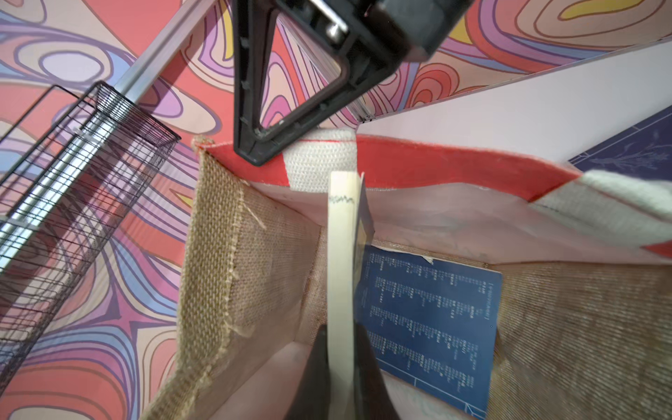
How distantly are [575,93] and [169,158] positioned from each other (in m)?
0.706

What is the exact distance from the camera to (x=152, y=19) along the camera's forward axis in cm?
41.9

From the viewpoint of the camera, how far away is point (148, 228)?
43.5 cm

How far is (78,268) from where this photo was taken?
0.372 meters

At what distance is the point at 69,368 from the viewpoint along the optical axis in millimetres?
376

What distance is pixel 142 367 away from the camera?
1.425ft

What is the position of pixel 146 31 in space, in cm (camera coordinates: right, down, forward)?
(-33.8, -29.1, 41.6)

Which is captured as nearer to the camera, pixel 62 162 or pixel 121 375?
pixel 62 162

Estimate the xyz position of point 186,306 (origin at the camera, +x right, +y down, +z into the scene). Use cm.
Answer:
(-7.8, 4.8, 12.1)

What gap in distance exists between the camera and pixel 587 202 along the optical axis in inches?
3.47

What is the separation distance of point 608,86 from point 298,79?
594 mm

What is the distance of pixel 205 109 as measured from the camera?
48.5cm

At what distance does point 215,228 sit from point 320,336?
8.8 centimetres

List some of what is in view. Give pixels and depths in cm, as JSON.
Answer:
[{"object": "white handle strap", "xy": [320, 160], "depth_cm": 12.1}]

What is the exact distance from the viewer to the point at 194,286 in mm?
125

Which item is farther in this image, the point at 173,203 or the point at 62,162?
the point at 173,203

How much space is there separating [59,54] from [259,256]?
0.476 m

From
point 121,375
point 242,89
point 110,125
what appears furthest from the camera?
point 121,375
